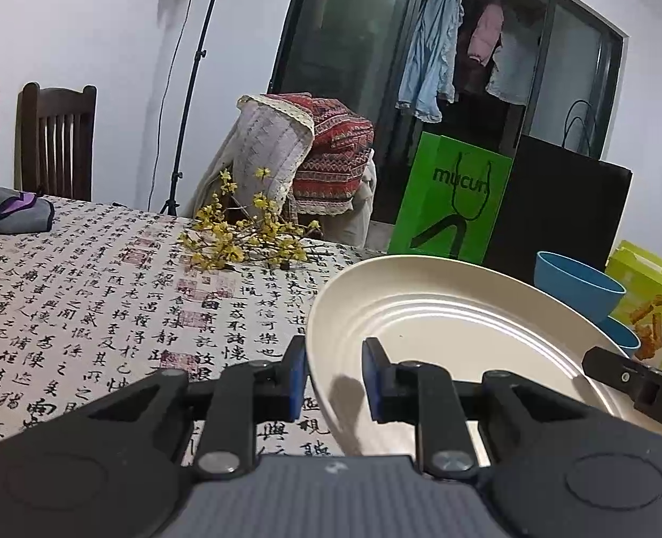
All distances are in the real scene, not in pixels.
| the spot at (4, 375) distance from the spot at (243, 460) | 34.6cm |
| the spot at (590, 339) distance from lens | 20.9cm |
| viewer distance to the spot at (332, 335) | 17.2cm |
